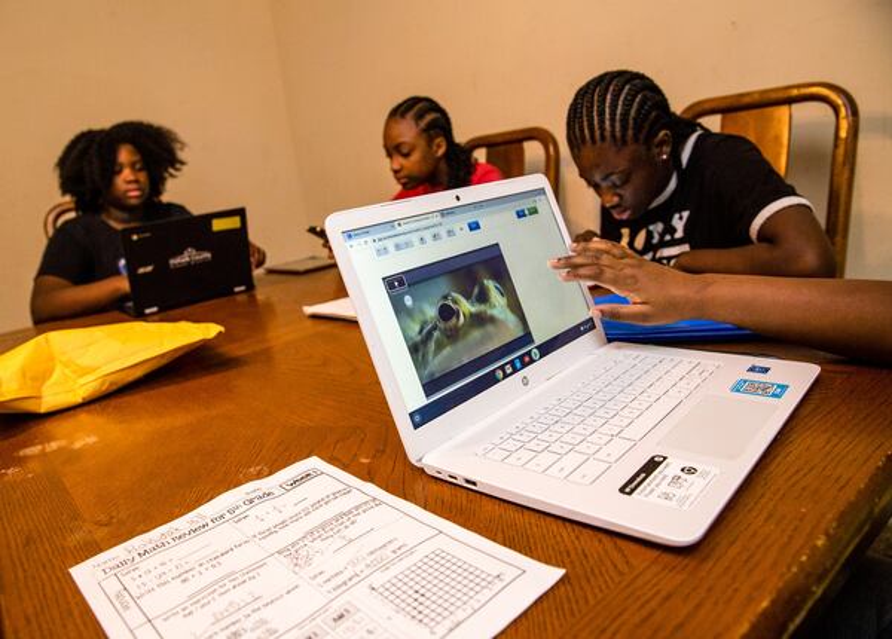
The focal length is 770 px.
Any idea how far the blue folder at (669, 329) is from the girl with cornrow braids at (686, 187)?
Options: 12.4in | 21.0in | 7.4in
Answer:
21.0in
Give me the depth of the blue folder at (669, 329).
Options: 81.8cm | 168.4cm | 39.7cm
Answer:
81.8cm
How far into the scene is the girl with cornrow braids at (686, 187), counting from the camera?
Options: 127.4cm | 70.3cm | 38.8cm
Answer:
127.4cm
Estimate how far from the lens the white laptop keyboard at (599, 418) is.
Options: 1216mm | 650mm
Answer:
650mm
